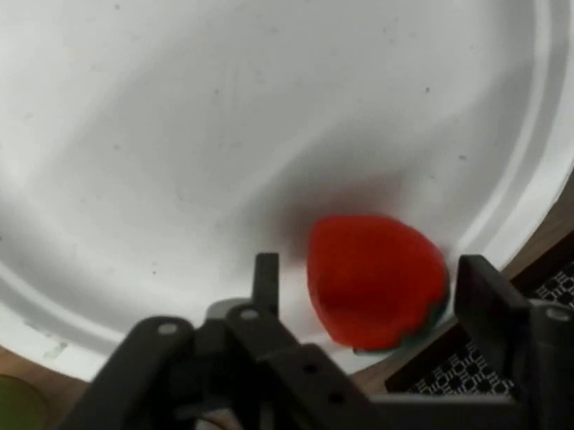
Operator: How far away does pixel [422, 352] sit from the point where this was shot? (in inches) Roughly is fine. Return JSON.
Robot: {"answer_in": 9}
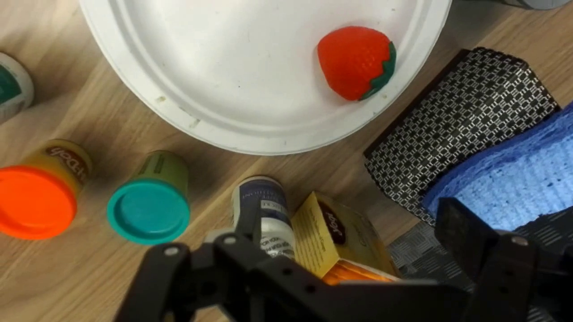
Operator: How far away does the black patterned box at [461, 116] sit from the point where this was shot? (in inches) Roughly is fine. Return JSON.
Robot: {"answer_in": 8}
